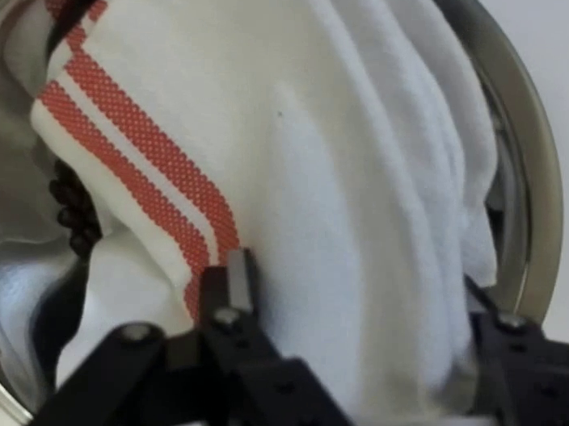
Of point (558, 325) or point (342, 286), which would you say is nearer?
point (342, 286)

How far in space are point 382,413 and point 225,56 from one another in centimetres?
9.9

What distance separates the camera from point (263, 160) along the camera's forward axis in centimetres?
15.5

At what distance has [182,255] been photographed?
171mm

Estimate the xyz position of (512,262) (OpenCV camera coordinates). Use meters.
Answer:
(0.067, 0.015, 0.184)

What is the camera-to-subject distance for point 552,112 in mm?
227

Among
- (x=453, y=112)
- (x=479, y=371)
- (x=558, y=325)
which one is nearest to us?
(x=479, y=371)

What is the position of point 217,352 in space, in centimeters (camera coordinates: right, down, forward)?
(-1.3, 2.7, 11.4)

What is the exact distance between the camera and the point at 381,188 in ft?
0.479

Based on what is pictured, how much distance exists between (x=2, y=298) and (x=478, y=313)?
166 millimetres

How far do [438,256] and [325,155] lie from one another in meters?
0.036

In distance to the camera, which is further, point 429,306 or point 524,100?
point 524,100

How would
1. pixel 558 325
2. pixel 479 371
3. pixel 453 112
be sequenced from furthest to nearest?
1. pixel 558 325
2. pixel 453 112
3. pixel 479 371

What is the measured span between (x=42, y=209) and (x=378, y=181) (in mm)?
148

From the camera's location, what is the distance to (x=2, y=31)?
17.3 centimetres

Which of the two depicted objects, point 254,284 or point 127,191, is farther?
point 127,191

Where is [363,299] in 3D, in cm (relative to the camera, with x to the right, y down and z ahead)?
(1.9, 2.2, 14.9)

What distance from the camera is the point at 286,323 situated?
15.2 cm

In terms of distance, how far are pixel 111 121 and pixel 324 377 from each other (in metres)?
0.092

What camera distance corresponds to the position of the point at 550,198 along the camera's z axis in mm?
177

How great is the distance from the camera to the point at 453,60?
0.155 metres

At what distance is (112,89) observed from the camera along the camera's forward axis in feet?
0.544
